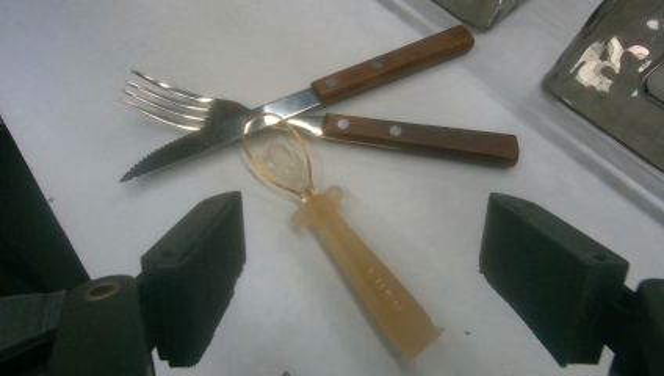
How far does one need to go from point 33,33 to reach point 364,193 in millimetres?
236

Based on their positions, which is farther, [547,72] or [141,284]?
[547,72]

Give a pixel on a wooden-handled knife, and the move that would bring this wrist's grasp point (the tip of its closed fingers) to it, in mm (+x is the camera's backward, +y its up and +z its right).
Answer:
(313, 97), offset (-71, 55, -18)

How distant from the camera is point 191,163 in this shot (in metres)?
0.178

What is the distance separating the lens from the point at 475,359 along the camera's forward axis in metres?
0.140

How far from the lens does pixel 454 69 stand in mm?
197

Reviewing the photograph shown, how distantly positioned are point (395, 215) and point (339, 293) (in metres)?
0.046

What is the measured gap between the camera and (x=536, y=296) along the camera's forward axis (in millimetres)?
77

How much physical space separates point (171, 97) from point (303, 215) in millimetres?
108

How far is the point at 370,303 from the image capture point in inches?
5.45

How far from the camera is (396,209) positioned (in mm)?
166

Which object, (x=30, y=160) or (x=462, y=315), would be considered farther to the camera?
(x=30, y=160)

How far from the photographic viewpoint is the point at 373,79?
0.185 metres

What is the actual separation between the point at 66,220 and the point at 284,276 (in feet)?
0.373

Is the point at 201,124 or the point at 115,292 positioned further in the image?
the point at 201,124

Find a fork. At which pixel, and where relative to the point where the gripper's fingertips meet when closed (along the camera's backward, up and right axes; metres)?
(329, 126), offset (-0.062, 0.038, -0.010)

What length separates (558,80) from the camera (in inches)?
7.05

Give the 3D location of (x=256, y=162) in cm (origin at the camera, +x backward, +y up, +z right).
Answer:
(-17.4, 1.3, -3.9)

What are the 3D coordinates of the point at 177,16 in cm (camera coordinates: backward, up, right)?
(-22.0, 11.2, -10.0)

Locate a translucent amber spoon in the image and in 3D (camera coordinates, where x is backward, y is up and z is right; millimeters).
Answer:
(353, 259), at (-145, -30, 9)
